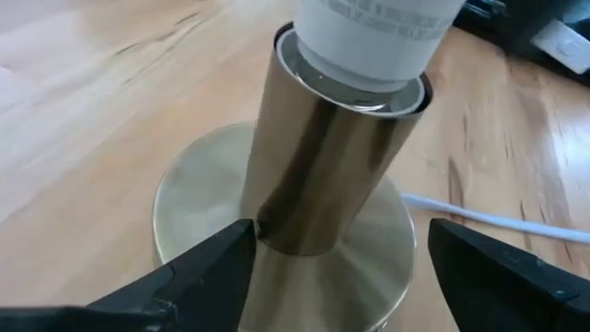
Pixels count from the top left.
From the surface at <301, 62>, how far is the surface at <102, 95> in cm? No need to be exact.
14 centimeters
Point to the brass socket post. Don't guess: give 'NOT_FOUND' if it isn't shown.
<328, 164>
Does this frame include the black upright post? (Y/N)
N
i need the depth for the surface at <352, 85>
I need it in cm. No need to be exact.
8 centimeters
